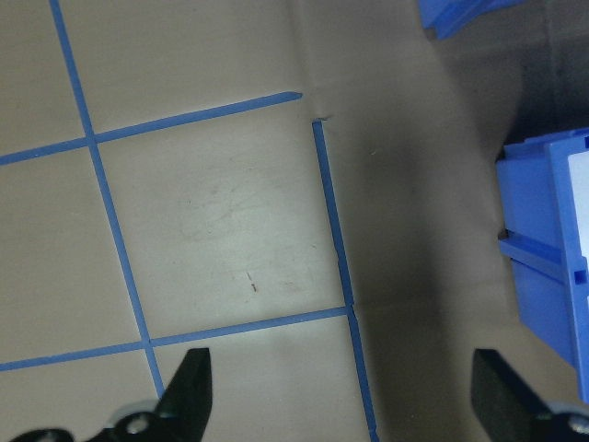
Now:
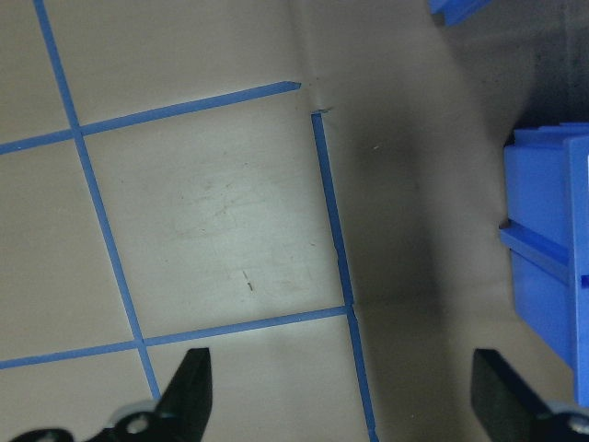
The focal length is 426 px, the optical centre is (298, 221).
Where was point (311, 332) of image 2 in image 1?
[313, 333]
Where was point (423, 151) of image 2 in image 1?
[419, 157]
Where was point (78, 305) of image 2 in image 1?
[88, 306]
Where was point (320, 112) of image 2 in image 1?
[320, 120]
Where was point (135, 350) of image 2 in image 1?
[142, 350]
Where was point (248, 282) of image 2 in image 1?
[252, 283]
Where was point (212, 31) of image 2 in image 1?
[219, 46]
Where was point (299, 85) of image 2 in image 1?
[300, 95]
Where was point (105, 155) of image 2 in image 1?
[117, 161]
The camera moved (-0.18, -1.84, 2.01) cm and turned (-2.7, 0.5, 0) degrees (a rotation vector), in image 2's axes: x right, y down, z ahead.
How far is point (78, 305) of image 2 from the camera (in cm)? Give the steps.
Same point in image 1: (88, 306)
Lens distortion: small
Without the rotation = (88, 306) rotated by (2.7, -0.5, 0) degrees = (85, 286)
Parallax in y = 286 − 305 = -19 px
Pixels from centre = 286 − 221 = 65 px
Depth = (focal length × move down − pixels from centre × move ahead) / parallax = (426 × (-1.84) − 65 × 2.01) / (-19) = (-783.84 − 130.65) / (-19) = -914.49 / (-19) = 48.1 cm
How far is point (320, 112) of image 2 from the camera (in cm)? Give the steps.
Same point in image 1: (320, 120)
Lens distortion: small
Without the rotation = (320, 120) rotated by (2.7, -0.5, 0) degrees = (317, 99)
Parallax in y = 99 − 112 = -13 px
Pixels from centre = 99 − 221 = -122 px
Depth = (focal length × move down − pixels from centre × move ahead) / parallax = (426 × (-1.84) − (-122) × 2.01) / (-13) = (-783.84 − (-245.22)) / (-13) = -538.62 / (-13) = 41.4 cm
